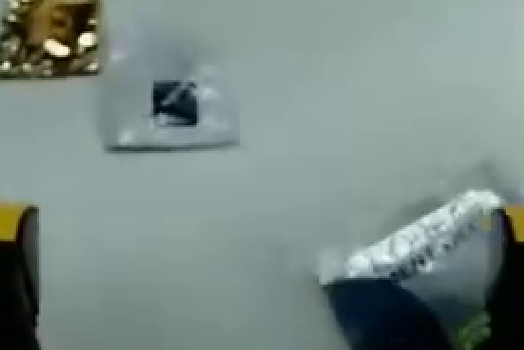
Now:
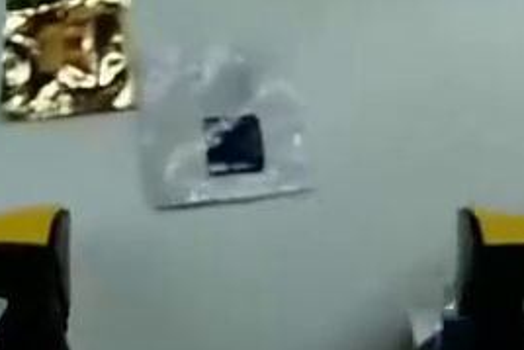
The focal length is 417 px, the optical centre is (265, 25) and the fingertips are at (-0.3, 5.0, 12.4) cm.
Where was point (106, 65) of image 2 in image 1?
[82, 41]
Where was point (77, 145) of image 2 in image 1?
[53, 101]
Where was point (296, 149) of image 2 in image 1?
[225, 110]
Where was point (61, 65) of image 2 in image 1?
[46, 38]
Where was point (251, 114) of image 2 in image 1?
[191, 81]
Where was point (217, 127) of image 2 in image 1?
[167, 92]
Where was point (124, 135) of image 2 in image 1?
[90, 93]
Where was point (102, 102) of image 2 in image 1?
[77, 67]
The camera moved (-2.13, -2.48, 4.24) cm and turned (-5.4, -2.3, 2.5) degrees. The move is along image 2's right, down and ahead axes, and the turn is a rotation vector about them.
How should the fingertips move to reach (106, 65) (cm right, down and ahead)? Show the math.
Match in image 1: (82, 41)
Lens distortion: large, but it mostly cancels out here
With the camera's turn undone = (82, 41) rotated by (5.4, 2.3, -2.5) degrees = (102, 9)
Parallax in y = 9 - 65 = -56 px
Pixels from centre = 9 - 25 = -16 px
Depth = (focal length * move down - pixels from centre * move ahead) / parallax = (417 * (-2.48) - (-16) * 4.24) / (-56) = (-1034.16 - (-67.84)) / (-56) = -966.32 / (-56) = 17.3 cm
Right of the camera ≈ -6.9 cm
Down from the camera ≈ 1.8 cm
Offset = (right, down, depth) - fingertips = (-6.9, 1.8, 17.3) - (-0.3, 5.0, 12.4) = (-6.6, -3.2, 4.9) cm
Between the fingers? no
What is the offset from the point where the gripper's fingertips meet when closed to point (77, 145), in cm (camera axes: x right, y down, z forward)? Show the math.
Match in image 1: (53, 101)
Lens distortion: large, but it mostly cancels out here
With the camera's turn undone = (53, 101) rotated by (5.4, 2.3, -2.5) degrees = (79, 68)
Parallax in y = 68 - 145 = -77 px
Pixels from centre = 68 - 25 = 43 px
Depth = (focal length * move down - pixels from centre * move ahead) / parallax = (417 * (-2.48) - 43 * 4.24) / (-77) = (-1034.16 - 182.32) / (-77) = -1216.48 / (-77) = 15.8 cm
Right of the camera ≈ -8.0 cm
Down from the camera ≈ 5.1 cm
Offset = (right, down, depth) - fingertips = (-8.0, 5.1, 15.8) - (-0.3, 5.0, 12.4) = (-7.7, 0.1, 3.4) cm
Between the fingers? no
